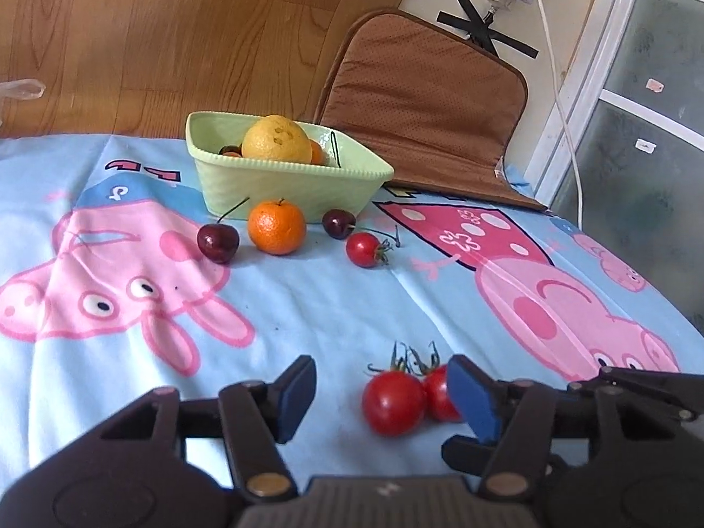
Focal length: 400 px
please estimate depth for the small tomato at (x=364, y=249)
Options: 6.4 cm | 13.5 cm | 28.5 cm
28.5 cm
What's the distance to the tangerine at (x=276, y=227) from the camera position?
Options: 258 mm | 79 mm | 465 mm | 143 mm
258 mm
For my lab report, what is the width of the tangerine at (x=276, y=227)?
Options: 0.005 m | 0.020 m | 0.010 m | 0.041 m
0.041 m
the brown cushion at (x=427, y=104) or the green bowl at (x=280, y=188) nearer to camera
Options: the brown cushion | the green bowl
the green bowl
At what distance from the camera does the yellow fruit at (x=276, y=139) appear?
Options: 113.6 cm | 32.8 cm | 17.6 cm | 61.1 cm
32.8 cm
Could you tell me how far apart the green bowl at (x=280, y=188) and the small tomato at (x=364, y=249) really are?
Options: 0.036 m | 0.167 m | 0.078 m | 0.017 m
0.078 m
